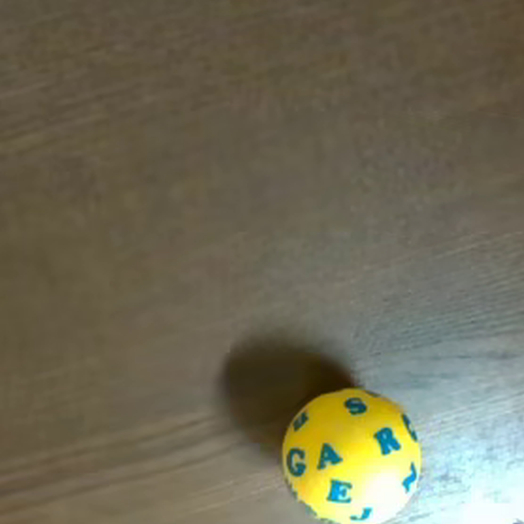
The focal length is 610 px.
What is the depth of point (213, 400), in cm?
31.8
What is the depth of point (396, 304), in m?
0.320
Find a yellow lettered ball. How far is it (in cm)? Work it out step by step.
Location: (353, 451)
Edges: (304, 408), (403, 506)
Size in pixels = √((403 - 304)² + (506 - 408)²) = 139 px
True size ≈ 6.1 cm
Depth = focal length · true size / size in pixels = 610 · 6.1 / 139 = 26.8 cm
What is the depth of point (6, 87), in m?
0.284
